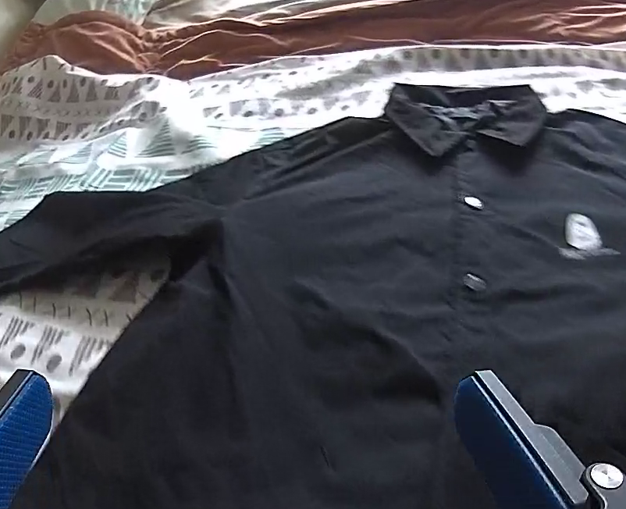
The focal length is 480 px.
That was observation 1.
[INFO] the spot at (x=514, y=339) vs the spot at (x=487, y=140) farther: The spot at (x=487, y=140).
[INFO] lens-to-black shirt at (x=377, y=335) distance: 33.5 centimetres.
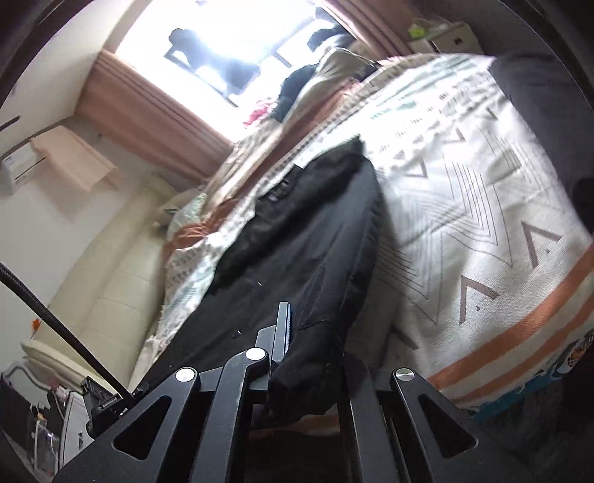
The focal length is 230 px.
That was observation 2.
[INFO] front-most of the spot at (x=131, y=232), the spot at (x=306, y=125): The spot at (x=306, y=125).
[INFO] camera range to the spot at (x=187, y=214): 130.0 centimetres.
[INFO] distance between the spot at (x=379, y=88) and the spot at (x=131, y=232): 168.9 centimetres.
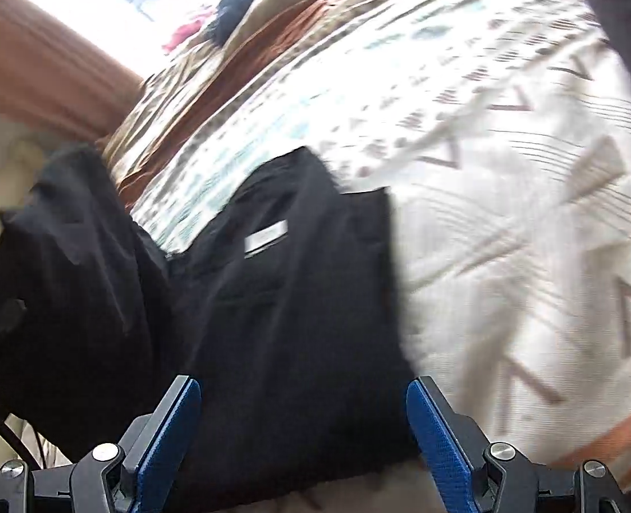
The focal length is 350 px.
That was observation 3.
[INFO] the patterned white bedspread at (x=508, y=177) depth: 21.3 centimetres.
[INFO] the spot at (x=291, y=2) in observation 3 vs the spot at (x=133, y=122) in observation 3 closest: The spot at (x=291, y=2) in observation 3.
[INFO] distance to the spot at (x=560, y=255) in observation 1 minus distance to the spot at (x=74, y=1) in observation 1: -67.0 centimetres.
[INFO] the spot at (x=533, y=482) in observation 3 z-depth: 5.7 centimetres.
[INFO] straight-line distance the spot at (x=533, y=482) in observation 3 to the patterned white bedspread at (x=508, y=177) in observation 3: 20.2 centimetres.
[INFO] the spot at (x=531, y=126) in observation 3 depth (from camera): 22.0 centimetres.
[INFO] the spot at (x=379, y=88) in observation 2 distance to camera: 62.5 centimetres.
